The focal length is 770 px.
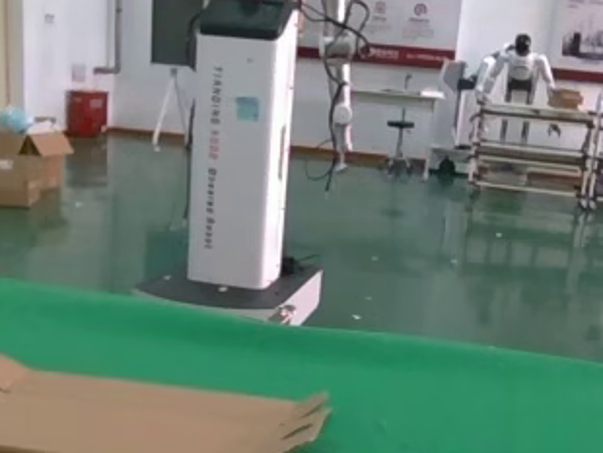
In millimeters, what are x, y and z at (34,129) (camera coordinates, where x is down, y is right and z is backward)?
(-631, -1750, -5212)

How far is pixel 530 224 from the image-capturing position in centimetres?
513.0

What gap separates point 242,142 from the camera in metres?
2.534

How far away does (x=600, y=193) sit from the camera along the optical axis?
5898 millimetres

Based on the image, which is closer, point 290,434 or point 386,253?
point 290,434

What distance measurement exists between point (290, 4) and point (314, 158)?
3871 millimetres

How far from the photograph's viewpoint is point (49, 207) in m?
4.883

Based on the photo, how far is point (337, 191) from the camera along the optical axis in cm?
576.4

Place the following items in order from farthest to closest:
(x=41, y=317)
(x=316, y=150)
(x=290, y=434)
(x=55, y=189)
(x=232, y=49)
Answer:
(x=316, y=150)
(x=55, y=189)
(x=232, y=49)
(x=41, y=317)
(x=290, y=434)

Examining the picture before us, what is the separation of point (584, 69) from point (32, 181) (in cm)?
437.3

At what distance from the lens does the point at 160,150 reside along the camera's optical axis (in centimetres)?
698.7

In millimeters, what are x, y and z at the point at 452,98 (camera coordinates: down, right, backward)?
(-1081, 1283, -6475)

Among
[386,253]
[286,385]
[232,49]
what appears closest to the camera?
[286,385]

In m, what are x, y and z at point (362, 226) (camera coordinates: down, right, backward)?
(0.005, 0.391, -4.800)

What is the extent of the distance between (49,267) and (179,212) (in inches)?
50.75

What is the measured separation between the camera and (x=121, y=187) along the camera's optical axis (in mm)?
5537

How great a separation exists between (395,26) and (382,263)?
3.177 metres

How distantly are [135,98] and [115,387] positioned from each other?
6966 millimetres

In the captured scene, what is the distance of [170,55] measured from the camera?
6.960 m

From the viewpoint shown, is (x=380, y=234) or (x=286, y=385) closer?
(x=286, y=385)

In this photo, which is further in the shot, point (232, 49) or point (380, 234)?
point (380, 234)

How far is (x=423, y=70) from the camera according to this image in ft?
21.708

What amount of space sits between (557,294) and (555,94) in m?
2.861
